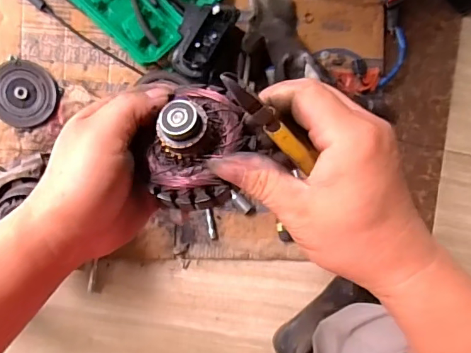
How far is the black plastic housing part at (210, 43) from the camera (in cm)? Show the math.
Opposite edges: (205, 6), (205, 83)
Real span ≈ 12.4 cm
Span in the image = 83 - 6 = 77 px
Focal length ≈ 460 px
Depth = focal length × real span / span in the image = 460 × 12.4 / 77 = 74.1 cm
